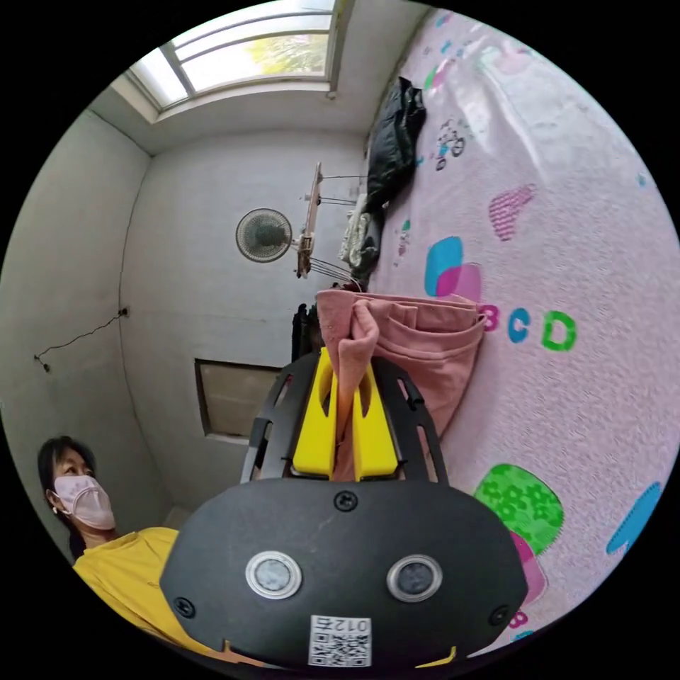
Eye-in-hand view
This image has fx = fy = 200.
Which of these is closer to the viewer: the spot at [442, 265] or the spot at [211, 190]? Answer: spot at [442, 265]
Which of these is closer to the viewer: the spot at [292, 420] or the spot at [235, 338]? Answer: spot at [292, 420]
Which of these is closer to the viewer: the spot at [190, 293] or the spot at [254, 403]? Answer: spot at [190, 293]
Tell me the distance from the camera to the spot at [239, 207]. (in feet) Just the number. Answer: 4.8
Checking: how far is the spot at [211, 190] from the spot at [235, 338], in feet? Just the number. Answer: 5.2
